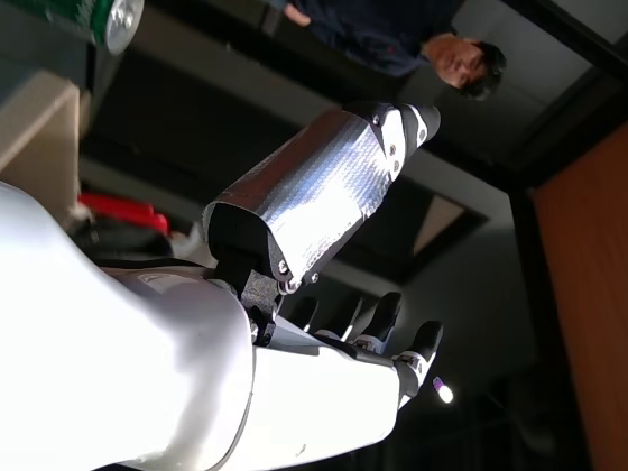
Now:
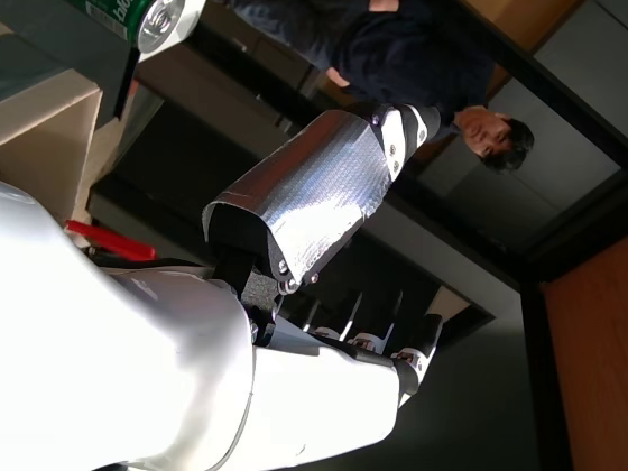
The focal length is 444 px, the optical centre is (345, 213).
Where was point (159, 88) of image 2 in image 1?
hidden
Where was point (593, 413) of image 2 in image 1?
[582, 305]
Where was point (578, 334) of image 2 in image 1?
[565, 236]
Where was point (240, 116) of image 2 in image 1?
[209, 54]
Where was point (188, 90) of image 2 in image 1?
[149, 33]
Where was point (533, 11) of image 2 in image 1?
out of view
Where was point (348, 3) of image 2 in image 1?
out of view
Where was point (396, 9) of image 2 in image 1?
out of view
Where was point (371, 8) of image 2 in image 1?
out of view
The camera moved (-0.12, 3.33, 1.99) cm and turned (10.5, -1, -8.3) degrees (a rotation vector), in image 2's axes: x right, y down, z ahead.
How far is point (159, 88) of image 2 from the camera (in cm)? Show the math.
Match in image 1: hidden, so can't triangulate
Estimated depth ≈ 206.3 cm
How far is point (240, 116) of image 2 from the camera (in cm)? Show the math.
Match in image 1: (209, 54)
Lens distortion: small
Corrected for the turn = (209, 54) rotated by (-10.5, 1, 8.3) degrees = (241, 125)
Disparity in y = 125 − 116 = 9 px, too small to triangulate
Estimated depth ≈ 207.4 cm
